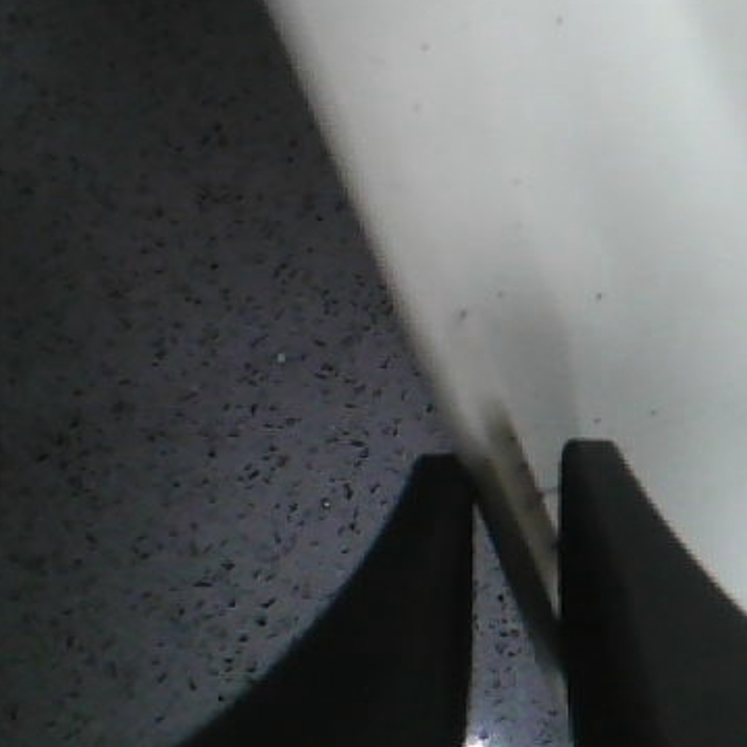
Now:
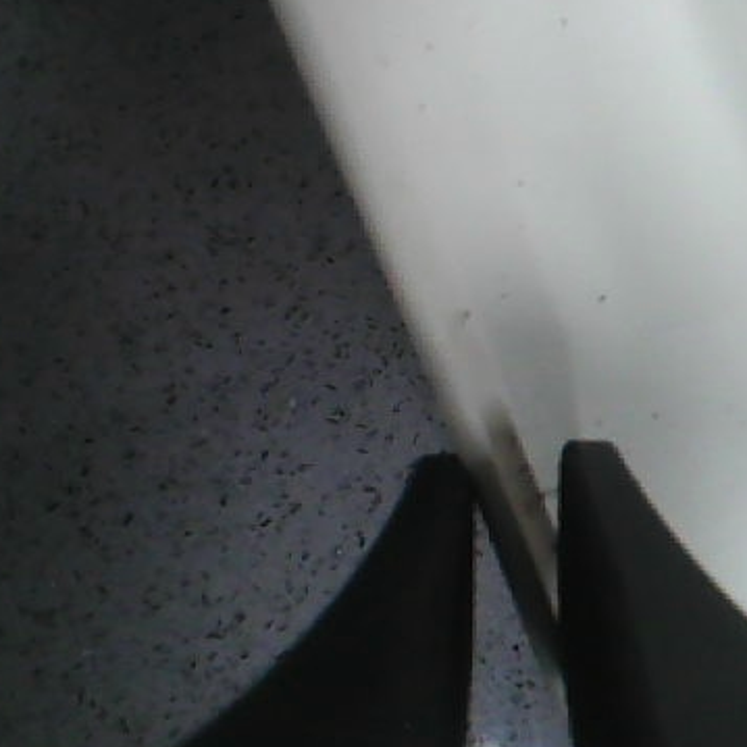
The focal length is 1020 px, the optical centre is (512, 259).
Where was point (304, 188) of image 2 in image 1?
[293, 147]
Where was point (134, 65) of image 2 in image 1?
[123, 23]
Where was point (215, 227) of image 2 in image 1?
[204, 185]
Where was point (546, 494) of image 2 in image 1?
moved
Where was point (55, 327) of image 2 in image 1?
[45, 281]
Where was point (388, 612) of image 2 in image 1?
on the gripper
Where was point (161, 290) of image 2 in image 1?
[150, 246]
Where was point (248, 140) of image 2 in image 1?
[237, 99]
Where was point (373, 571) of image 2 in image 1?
on the gripper
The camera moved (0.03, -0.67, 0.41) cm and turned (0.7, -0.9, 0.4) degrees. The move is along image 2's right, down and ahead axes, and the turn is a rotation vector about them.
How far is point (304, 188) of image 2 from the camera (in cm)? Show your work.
Match in image 1: (293, 147)
Lens distortion: small
Corrected for the turn = (293, 147) rotated by (-0.7, 0.9, -0.4) degrees = (309, 161)
Disparity in y = 161 − 188 = -27 px
Pixels from centre = 161 − 259 = -98 px
Depth = (focal length × move down − pixels from centre × move ahead) / disparity = (1020 × (-0.67) − (-98) × 0.41) / (-27) = (-683.4 − (-40.18)) / (-27) = -643.22 / (-27) = 23.8 cm
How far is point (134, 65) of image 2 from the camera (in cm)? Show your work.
Match in image 1: (123, 23)
Lens distortion: small
Corrected for the turn = (123, 23) rotated by (-0.7, 0.9, -0.4) degrees = (141, 40)
Disparity in y = 40 − 65 = -25 px
Pixels from centre = 40 − 259 = -219 px
Depth = (focal length × move down − pixels from centre × move ahead) / disparity = (1020 × (-0.67) − (-219) × 0.41) / (-25) = (-683.4 − (-89.79)) / (-25) = -593.61 / (-25) = 23.7 cm
